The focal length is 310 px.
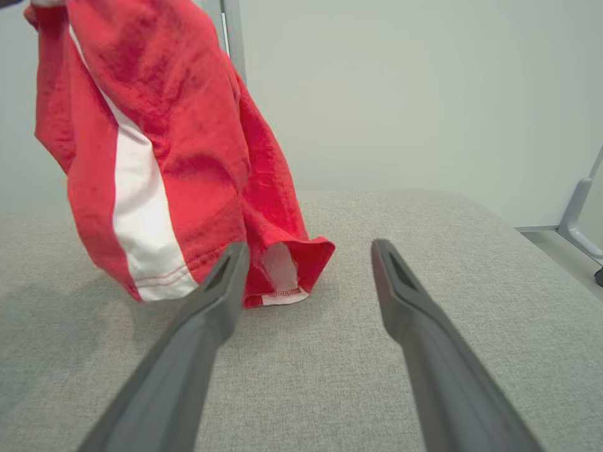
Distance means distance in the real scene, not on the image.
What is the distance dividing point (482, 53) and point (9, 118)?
109.4 centimetres

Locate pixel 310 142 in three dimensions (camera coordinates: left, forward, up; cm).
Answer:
(-2.4, 75.7, 20.6)

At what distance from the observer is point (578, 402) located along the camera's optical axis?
0.197m

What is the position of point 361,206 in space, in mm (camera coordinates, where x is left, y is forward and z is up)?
(-87, 440, 28)

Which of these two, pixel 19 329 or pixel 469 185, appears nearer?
pixel 19 329

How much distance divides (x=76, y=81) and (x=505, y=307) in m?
0.365

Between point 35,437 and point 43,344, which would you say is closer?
point 35,437

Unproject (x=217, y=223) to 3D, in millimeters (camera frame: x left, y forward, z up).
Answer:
(51, 187, 1)

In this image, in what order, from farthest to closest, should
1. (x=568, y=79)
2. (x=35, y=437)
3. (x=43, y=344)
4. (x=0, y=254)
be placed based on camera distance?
(x=568, y=79)
(x=0, y=254)
(x=43, y=344)
(x=35, y=437)

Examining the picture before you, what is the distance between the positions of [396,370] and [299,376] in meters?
0.069

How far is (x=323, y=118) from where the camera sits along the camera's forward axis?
733mm

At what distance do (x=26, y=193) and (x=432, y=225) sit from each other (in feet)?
3.141

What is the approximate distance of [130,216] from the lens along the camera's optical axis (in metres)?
0.180

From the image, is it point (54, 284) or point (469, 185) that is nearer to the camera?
point (54, 284)

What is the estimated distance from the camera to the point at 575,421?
0.614ft

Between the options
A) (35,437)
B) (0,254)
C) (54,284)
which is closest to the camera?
(35,437)

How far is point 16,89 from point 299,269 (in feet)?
2.678

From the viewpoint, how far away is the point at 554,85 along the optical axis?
721 mm

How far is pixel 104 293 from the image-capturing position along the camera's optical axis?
27.9cm

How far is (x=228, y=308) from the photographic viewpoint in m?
0.080

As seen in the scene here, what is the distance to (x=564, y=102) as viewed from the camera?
74.3 centimetres

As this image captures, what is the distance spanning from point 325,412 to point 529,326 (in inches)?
7.35

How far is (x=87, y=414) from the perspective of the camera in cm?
19.3
